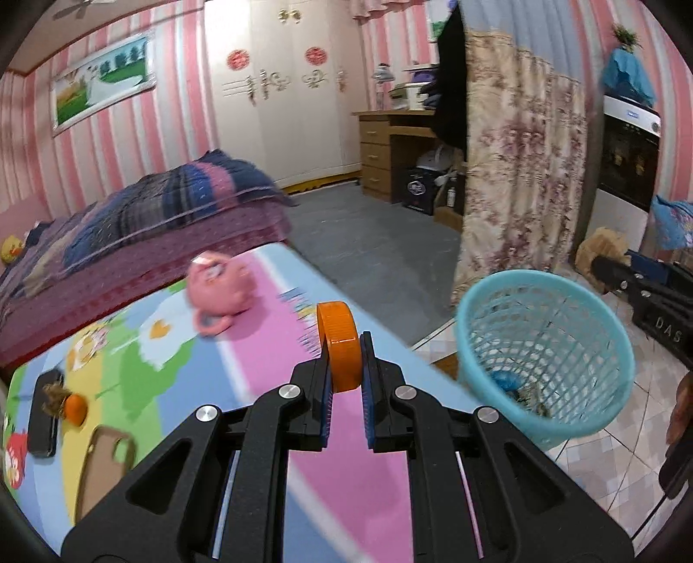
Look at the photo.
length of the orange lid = 4 centimeters
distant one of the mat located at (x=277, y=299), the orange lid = The mat
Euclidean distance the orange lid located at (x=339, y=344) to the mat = 26 centimeters
